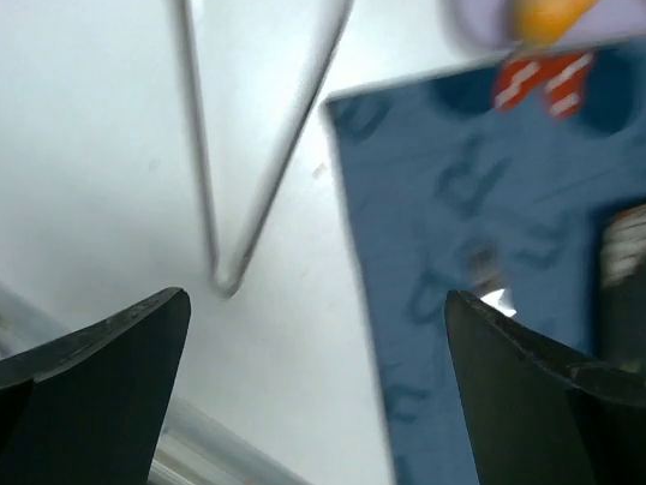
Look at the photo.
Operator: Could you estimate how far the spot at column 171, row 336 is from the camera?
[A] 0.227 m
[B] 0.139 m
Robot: [B]
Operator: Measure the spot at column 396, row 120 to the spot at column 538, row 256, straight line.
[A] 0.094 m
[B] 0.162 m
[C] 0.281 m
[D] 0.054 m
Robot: [B]
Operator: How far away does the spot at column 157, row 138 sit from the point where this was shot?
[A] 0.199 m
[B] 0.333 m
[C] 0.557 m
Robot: [B]
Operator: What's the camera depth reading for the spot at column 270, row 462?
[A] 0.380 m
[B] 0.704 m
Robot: [A]
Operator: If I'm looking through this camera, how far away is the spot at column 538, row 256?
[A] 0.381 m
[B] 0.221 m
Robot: [A]
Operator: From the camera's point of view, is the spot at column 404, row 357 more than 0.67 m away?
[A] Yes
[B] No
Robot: [B]
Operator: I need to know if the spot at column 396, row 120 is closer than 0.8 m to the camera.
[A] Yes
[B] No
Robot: [A]
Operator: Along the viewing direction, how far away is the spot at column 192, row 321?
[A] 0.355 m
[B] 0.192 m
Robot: [A]
